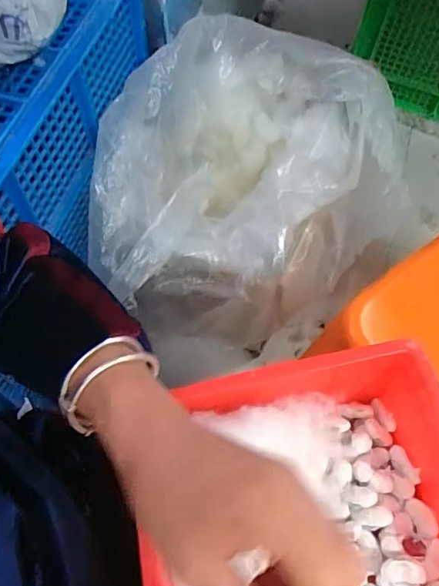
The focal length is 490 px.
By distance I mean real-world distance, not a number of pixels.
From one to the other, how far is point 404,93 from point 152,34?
775 mm

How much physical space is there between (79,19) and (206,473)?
56.9 cm

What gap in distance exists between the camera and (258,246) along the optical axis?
674mm

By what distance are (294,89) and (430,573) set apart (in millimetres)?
662

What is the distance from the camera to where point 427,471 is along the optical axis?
1.385 ft

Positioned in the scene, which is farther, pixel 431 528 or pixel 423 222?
pixel 423 222

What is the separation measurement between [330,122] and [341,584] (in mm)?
716

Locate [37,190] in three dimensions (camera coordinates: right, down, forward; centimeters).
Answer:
(-22.2, -12.4, 56.9)

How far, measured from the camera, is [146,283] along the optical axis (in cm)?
66.5

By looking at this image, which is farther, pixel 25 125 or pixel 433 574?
pixel 25 125

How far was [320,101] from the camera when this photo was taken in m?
0.777

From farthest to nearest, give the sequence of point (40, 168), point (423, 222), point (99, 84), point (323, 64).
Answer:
point (423, 222) > point (323, 64) > point (99, 84) > point (40, 168)

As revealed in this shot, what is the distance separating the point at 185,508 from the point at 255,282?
0.468m

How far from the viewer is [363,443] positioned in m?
0.432

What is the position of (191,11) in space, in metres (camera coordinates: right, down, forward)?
(-0.056, -0.512, 0.879)

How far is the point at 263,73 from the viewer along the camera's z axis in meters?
0.769

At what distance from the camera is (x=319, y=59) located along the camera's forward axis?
0.760 m

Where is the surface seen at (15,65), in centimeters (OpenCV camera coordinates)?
(-22.8, -25.1, 51.7)

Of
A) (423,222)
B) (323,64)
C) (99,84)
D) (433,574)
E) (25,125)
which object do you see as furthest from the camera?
(423,222)

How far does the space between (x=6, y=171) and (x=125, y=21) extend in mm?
320

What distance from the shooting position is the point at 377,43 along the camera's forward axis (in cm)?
122.1

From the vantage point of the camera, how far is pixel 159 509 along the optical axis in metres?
0.237

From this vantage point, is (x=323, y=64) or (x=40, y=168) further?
(x=323, y=64)
